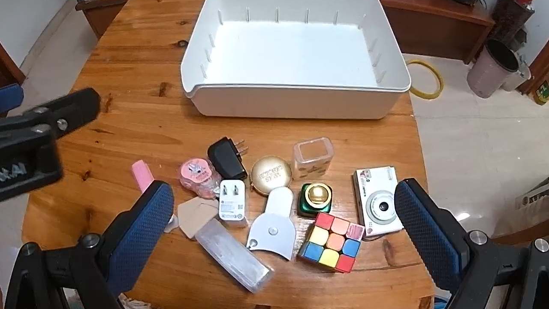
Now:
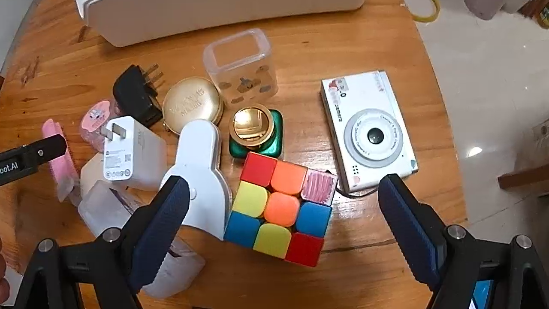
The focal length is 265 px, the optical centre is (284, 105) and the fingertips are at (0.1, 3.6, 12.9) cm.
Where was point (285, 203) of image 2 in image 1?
[337, 239]
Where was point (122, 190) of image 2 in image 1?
[223, 225]
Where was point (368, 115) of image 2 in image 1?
[381, 194]
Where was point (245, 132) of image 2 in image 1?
[318, 200]
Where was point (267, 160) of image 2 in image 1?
[329, 216]
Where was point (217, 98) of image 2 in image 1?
[289, 173]
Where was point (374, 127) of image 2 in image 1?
[384, 201]
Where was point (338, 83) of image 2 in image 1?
[365, 173]
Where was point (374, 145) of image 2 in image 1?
[382, 211]
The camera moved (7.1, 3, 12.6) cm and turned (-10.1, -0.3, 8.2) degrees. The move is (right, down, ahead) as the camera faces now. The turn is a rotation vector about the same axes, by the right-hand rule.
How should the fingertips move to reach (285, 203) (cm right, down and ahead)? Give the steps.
In image 1: (337, 239)
Lens distortion: too large to triangulate
Estimated depth ≈ 13.5 cm
Right of the camera ≈ 0.0 cm
Down from the camera ≈ 5.3 cm
From the fingertips = (right, down, depth) - fingertips = (0.0, 5.3, 13.5) - (0.1, 3.6, 12.9) = (-0.1, 1.7, 0.6) cm
Between the fingers? maybe
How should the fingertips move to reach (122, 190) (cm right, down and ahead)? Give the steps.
In image 1: (223, 225)
Lens distortion: too large to triangulate
Estimated depth ≈ 16.4 cm
Right of the camera ≈ -12.2 cm
Down from the camera ≈ 6.4 cm
From the fingertips = (right, down, depth) - fingertips = (-12.2, 6.4, 16.4) - (0.1, 3.6, 12.9) = (-12.3, 2.8, 3.5) cm
Between the fingers? no
